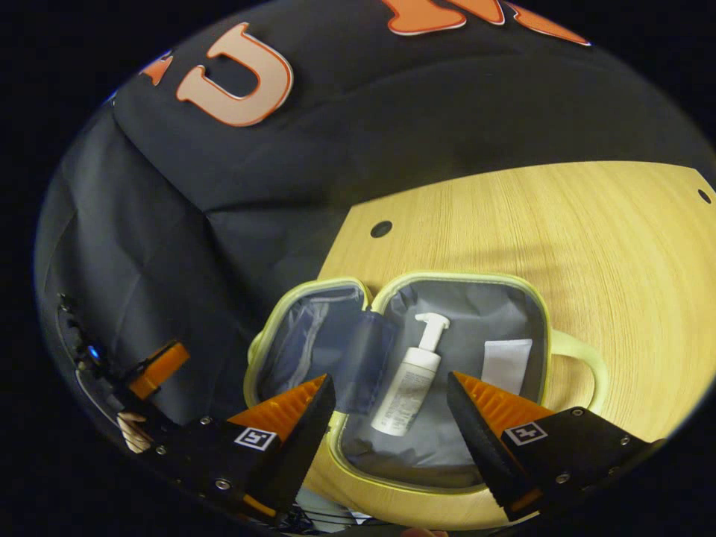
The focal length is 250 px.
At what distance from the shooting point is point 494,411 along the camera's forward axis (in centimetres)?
8.1

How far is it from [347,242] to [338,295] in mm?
213

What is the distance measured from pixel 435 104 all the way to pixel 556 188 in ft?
0.94

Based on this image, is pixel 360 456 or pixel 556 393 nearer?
pixel 556 393

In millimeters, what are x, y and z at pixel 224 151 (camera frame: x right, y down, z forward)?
(-318, -305, 428)

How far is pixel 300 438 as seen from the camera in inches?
2.96

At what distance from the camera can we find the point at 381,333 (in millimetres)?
298

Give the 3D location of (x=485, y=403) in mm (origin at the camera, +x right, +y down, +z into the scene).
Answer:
(63, 78, 91)

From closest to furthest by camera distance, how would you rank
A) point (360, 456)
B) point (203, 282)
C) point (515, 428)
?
point (515, 428) → point (360, 456) → point (203, 282)

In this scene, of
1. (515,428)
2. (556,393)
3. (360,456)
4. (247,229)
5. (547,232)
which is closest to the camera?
(515,428)

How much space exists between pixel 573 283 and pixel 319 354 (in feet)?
1.31

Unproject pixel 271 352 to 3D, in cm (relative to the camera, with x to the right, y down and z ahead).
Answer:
(-15.5, 16.5, 38.0)

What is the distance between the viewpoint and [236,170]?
0.49m

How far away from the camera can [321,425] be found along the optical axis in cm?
10.7

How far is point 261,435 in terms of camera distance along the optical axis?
6.5 centimetres

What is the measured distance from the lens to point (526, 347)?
7.87 inches

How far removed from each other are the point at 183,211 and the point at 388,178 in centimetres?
54.0

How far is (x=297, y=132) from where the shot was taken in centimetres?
38.3

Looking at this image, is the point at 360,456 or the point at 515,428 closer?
the point at 515,428

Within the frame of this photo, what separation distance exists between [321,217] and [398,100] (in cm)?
41.2

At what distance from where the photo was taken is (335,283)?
38.9 cm

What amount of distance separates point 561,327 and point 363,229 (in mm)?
469

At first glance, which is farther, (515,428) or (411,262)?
(411,262)
